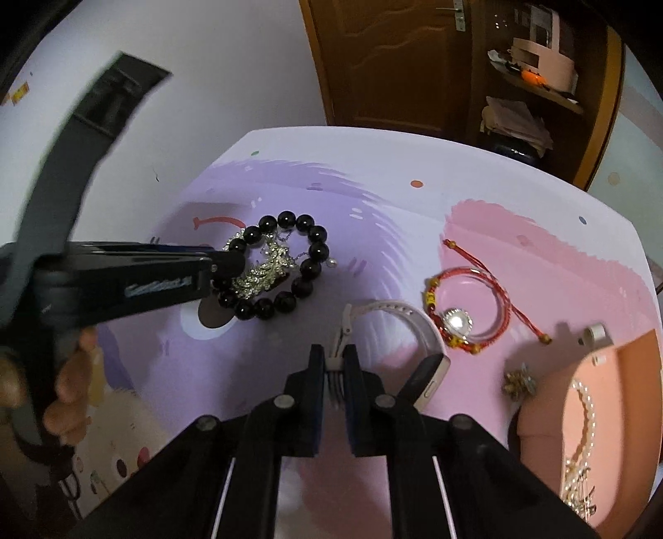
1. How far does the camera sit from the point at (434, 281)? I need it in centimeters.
around 16.4 centimeters
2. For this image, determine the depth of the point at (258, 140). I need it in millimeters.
around 342 millimeters
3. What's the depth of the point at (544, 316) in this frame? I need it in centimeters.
around 14.0 centimeters
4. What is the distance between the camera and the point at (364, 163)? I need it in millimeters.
around 259 millimeters
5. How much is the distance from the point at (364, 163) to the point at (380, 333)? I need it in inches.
around 7.7 inches
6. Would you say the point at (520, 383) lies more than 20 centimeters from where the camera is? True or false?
false
